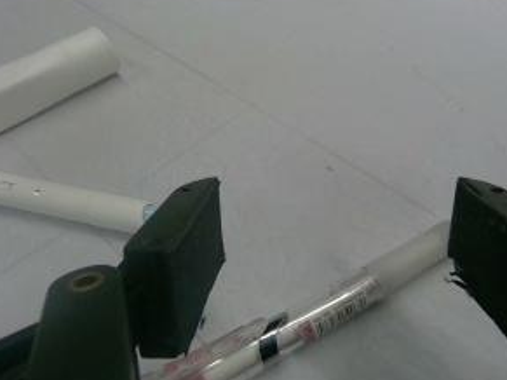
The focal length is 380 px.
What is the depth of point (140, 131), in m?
0.180
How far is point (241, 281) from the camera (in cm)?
13.3
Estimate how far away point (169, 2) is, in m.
0.263
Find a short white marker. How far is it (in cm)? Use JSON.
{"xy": [19, 83], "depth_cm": 16.9}
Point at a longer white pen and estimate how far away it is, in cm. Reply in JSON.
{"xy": [38, 198], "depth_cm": 13.8}
